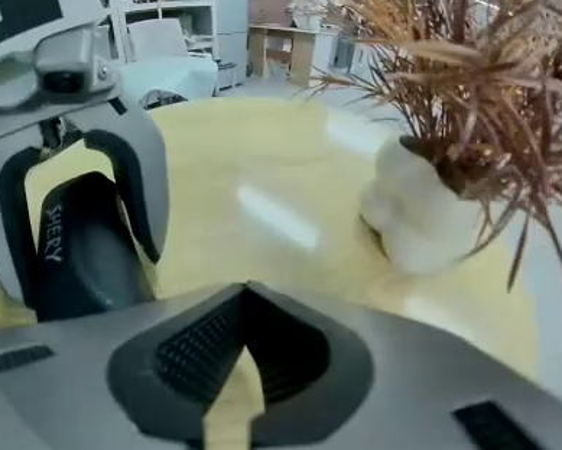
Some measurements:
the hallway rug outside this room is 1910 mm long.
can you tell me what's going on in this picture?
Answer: a close-up gripper view shows a rounded yellowish table with a spiky brown plant in a white pot, a dark object with white lettering at the left by another gripper, and a room with shelves and furniture behind.
Quick check: how far is the spot at x=171, y=167 from the round wooden table located at x=260, y=155?
Answer: approx. 10.8 cm
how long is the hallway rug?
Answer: 1910 mm
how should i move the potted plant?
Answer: hold it by the pot with a steady grip and keep it upright, rather than pulling on the thin leaves.
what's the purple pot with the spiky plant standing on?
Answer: the pot is white, and it's on the yellowish table
How much distance separates the camera from the round wooden table located at x=260, y=155?
Answer: approx. 25.0 cm
